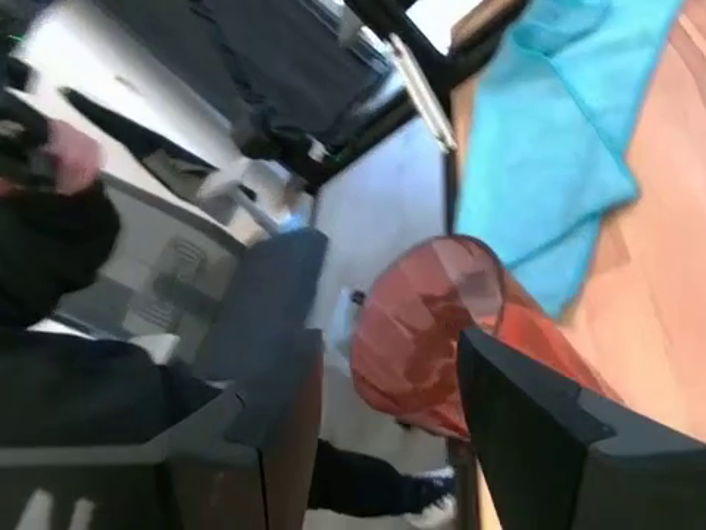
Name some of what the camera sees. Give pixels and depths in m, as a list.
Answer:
- tumbler [437, 331]: 0.218 m

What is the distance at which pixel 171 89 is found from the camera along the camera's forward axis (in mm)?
3360

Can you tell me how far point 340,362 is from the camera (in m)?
1.917

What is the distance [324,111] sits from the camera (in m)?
3.459

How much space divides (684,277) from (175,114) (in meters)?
3.524

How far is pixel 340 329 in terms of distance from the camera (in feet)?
6.650

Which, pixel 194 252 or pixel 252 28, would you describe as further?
pixel 252 28

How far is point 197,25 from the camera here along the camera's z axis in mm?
3176

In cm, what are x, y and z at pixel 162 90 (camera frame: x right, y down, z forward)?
(-132.7, -121.5, 331.4)

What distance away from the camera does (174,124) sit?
330.4 centimetres

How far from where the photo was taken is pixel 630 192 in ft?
1.172

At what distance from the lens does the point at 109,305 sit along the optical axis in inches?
61.29

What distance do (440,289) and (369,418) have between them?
153.0 cm

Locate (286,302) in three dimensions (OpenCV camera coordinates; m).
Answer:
(-0.202, 0.113, 1.451)

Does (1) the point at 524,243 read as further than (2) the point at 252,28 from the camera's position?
No

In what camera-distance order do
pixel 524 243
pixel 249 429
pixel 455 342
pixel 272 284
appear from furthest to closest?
pixel 272 284 → pixel 524 243 → pixel 455 342 → pixel 249 429

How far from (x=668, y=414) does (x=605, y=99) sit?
0.285m

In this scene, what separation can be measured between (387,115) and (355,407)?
4.133ft
